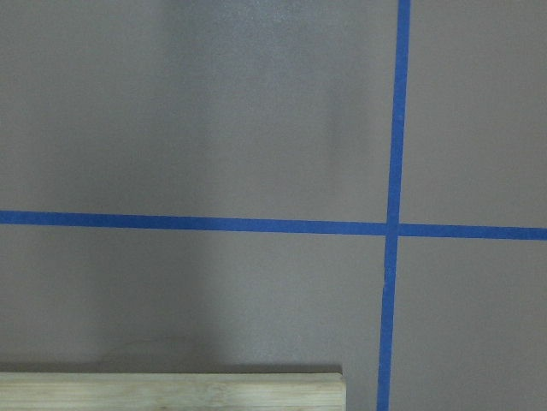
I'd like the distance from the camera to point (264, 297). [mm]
Point (264, 297) sits about 311 millimeters away.

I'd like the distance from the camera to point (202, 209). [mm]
Point (202, 209) sits about 306 millimeters away.

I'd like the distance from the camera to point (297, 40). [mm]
Point (297, 40) sits about 306 millimeters away.

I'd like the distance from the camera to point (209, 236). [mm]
Point (209, 236) sits about 307 millimeters away.

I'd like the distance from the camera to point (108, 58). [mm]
Point (108, 58) sits about 298 millimeters away.

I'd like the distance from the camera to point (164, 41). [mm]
Point (164, 41) sits about 300 millimeters away.

